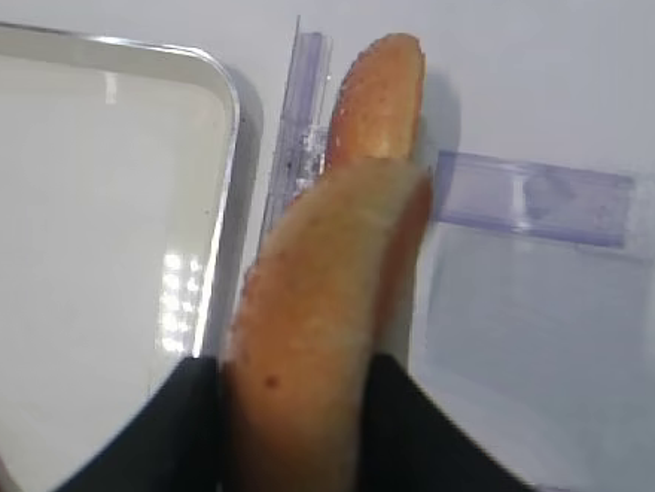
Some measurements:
Q1. What's the depth of the spot at (259, 134) in this frame? A rough figure will do.
A1. 35 cm

Q2. What's the camera depth reading for the spot at (167, 304)? A rough figure will do.
A2. 35 cm

Q3. Tell me how far into the scene the spot at (355, 446) sits, measured from the camera. A rough figure will do.
A3. 10 cm

Q4. What's the z-distance of the spot at (75, 248) from the camera? A rough figure will do.
A4. 36 cm

Q5. What's the distance to the spot at (24, 310) from the camera position? A rough figure will do.
A5. 36 cm

Q6. Please compare the spot at (93, 400) and the spot at (332, 461) and say which is nearer to the camera.
A6. the spot at (332, 461)

